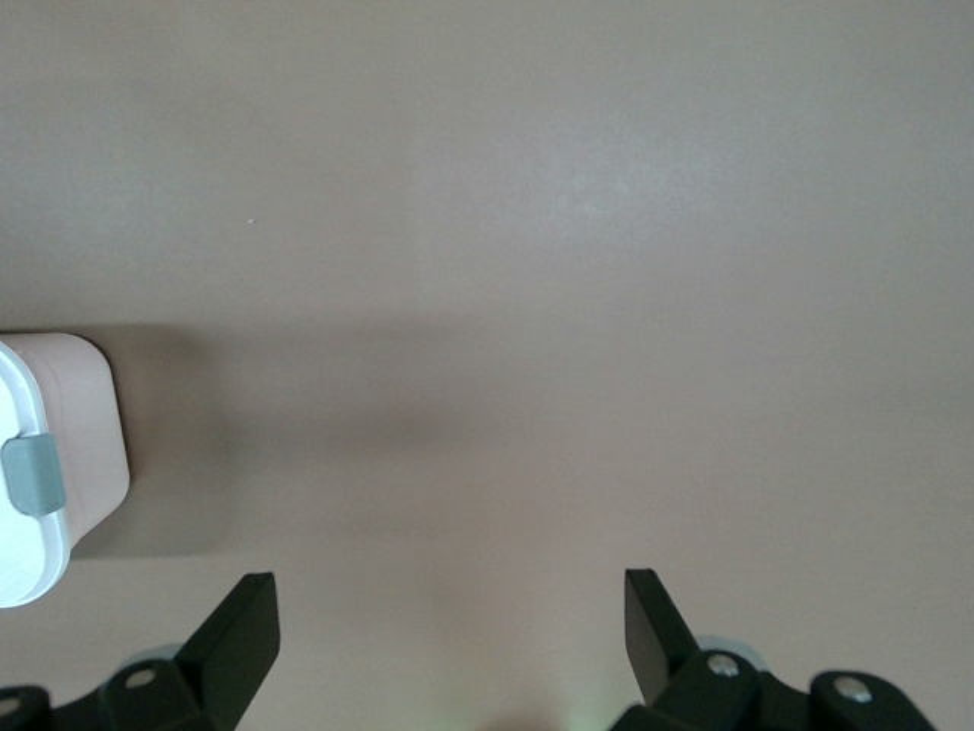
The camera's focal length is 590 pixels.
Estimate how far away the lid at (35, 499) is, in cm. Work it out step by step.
True span ~ 18.5 cm
Edges: (35, 381), (35, 599)
Span in pixels = 599 - 381 = 218 px
Distance = focal length * true span / span in pixels = 590 * 18.5 / 218 = 50.1 cm
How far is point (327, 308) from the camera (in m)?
0.59
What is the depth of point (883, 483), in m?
0.61
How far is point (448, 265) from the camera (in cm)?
57.8
